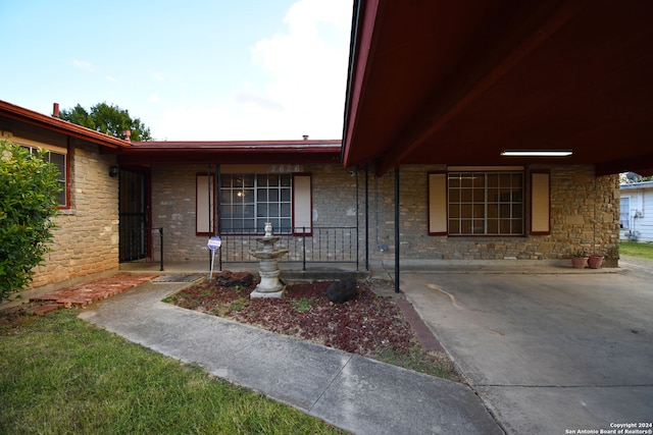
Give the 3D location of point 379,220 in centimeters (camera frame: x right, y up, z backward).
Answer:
(139, -8, -713)

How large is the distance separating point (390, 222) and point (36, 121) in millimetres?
7041

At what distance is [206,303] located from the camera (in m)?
4.34

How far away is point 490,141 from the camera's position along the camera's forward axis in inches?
166

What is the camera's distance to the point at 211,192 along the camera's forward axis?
288 inches

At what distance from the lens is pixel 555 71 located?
2.05 meters

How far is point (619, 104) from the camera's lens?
9.05ft

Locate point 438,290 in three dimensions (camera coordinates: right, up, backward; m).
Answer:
(2.07, -1.36, -4.99)

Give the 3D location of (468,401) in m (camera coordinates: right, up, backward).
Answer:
(1.07, -1.39, -2.02)

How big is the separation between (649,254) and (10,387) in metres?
15.6

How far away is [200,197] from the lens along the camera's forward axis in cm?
736

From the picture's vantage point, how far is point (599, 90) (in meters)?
2.41

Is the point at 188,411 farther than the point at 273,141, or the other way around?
the point at 273,141

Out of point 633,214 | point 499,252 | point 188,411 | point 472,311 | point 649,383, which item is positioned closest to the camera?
point 188,411

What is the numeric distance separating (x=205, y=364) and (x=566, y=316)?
4682 millimetres

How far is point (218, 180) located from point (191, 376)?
4.45m

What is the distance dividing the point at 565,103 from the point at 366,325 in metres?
3.26

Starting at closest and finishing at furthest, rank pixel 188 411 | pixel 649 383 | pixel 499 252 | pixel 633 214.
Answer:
pixel 188 411, pixel 649 383, pixel 499 252, pixel 633 214

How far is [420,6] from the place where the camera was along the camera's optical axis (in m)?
1.39

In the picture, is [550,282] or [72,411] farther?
[550,282]

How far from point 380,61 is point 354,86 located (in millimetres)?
574

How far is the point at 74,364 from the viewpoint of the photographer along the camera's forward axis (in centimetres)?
248

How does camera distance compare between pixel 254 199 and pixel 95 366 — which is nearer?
pixel 95 366
